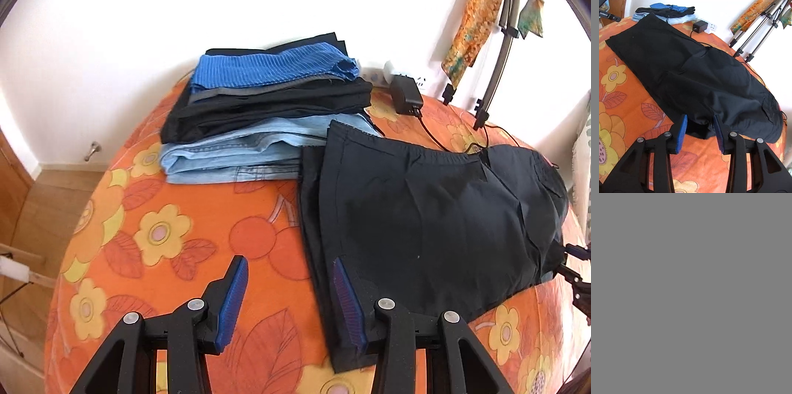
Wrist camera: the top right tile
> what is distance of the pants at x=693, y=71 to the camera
19.4cm or so.
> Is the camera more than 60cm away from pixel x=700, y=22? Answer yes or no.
no
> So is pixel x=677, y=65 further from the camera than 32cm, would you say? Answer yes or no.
no
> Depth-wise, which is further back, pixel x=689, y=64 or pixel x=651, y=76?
It's pixel x=689, y=64.
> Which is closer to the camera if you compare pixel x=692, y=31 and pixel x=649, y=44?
Should be pixel x=649, y=44.
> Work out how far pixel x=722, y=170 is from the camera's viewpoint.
Somewhere near 13.9cm.
